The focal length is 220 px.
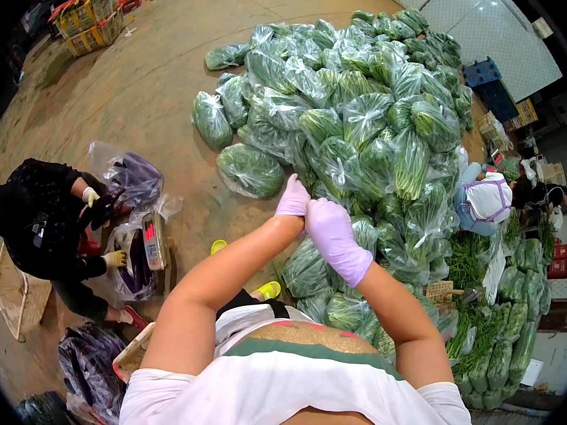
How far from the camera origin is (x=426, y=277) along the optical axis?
1.010 metres

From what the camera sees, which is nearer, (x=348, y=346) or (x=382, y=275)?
(x=348, y=346)

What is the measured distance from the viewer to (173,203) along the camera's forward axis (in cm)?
107.8

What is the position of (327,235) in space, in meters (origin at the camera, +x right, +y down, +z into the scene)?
(0.065, 0.034, 0.318)

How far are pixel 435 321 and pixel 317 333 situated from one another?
3.539 ft

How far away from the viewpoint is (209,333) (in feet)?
0.767

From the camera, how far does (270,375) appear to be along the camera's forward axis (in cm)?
16.1

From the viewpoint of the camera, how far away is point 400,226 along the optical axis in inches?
35.69

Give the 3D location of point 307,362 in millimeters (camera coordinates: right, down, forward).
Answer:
(25, 153, 183)

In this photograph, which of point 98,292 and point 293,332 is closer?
point 293,332

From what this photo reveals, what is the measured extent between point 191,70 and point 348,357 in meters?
1.869

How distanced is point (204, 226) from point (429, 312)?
1.296 meters

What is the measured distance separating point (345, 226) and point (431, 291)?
1393mm

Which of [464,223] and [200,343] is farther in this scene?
[464,223]

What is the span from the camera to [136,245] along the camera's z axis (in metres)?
0.862

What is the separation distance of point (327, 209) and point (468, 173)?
1.789m

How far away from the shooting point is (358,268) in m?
0.303

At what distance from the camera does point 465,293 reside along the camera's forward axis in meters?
0.930

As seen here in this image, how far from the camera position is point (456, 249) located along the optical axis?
134.8 cm

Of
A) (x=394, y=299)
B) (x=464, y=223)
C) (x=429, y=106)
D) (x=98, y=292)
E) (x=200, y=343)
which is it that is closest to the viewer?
(x=200, y=343)

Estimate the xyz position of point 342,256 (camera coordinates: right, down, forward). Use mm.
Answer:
(90, 67, 318)

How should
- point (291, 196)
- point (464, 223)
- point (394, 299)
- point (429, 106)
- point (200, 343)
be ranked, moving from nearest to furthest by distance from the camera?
point (200, 343), point (394, 299), point (291, 196), point (429, 106), point (464, 223)

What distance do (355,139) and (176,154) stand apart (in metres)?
0.991
